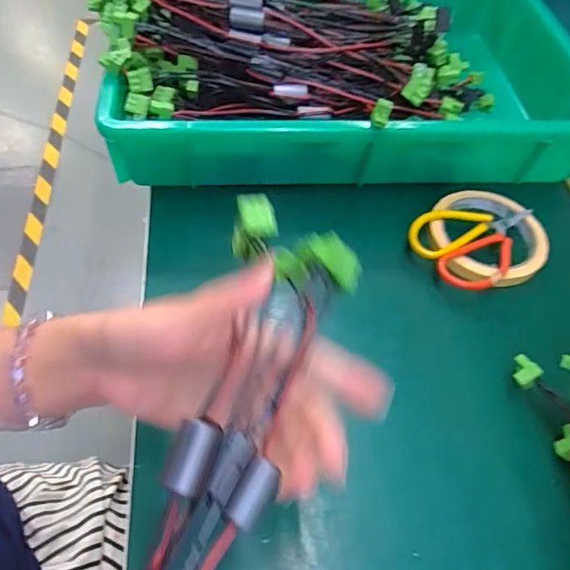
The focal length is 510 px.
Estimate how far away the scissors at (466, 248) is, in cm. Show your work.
Edge pixels: (407, 240), (531, 212)
Actual span across the view ≈ 10.4 cm
Apparent span = √((531 - 407)² + (240 - 212)²) = 127 px
Distance = focal length × actual span / apparent span = 510 × 10.4 / 127 = 41.8 cm
